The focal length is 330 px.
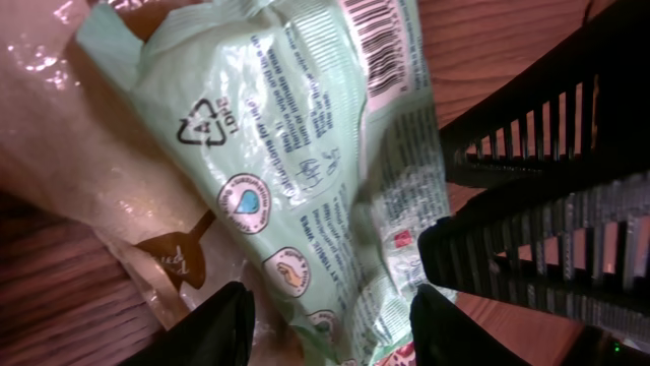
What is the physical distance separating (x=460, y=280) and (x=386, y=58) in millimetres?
58

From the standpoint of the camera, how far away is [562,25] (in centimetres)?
27.7

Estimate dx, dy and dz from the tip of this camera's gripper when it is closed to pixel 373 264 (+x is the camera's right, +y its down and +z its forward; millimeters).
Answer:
(16, -9, 7)

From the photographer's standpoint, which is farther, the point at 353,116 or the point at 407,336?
the point at 407,336

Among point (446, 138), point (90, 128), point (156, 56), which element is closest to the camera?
point (156, 56)

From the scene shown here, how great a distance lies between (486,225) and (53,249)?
0.11 meters

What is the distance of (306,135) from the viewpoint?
0.07 meters

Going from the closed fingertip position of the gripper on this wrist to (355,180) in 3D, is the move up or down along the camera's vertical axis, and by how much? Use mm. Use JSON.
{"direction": "up", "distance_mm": 35}

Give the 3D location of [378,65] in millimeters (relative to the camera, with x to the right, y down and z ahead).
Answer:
(13, -30, 83)

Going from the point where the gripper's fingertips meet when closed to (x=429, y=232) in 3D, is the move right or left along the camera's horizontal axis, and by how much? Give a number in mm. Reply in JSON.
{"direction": "right", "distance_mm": 26}

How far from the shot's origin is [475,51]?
0.20m

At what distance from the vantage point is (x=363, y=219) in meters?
0.10

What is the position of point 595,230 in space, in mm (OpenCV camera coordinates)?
(53, 9, 65)

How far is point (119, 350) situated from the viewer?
0.333 feet

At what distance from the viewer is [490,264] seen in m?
0.07

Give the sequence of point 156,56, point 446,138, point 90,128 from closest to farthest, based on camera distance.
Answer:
1. point 156,56
2. point 90,128
3. point 446,138

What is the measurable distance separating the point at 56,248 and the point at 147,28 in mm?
66

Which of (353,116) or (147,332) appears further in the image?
(147,332)

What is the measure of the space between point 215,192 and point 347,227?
4.0cm

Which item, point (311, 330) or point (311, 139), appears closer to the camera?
point (311, 139)

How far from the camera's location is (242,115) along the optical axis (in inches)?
2.56

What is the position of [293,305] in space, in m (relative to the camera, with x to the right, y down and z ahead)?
(-0.009, 0.033, 0.090)

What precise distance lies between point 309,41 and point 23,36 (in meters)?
0.07

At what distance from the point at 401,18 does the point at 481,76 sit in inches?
6.01

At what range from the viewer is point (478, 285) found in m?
0.08

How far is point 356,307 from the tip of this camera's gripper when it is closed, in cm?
1.3

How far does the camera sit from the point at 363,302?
0.10 m
